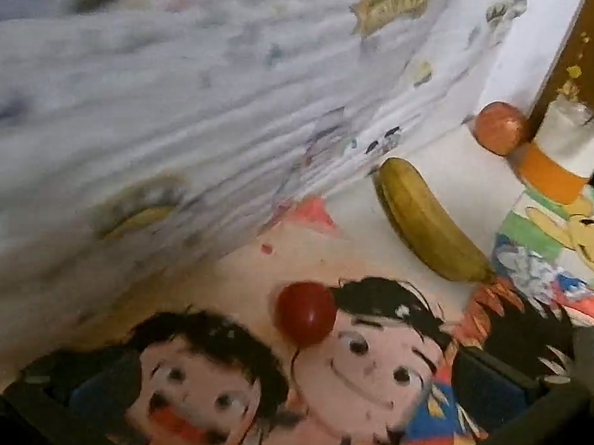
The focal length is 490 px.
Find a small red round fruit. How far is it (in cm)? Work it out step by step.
Pixel: (305, 313)
Opposite edges: (274, 325), (335, 302)
Span in the image = sqrt((335 - 274)^2 + (325 - 302)^2) = 65 px
Actual span ≈ 3.1 cm
Distance = focal length * actual span / span in the image = 490 * 3.1 / 65 = 23.4 cm
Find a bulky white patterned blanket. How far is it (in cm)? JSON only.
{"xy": [62, 41], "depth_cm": 9.3}
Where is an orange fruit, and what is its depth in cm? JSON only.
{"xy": [499, 126], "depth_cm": 51.4}
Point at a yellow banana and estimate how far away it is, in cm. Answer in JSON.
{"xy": [430, 224], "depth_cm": 31.7}
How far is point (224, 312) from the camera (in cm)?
23.7
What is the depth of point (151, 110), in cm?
12.8
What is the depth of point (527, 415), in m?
0.078
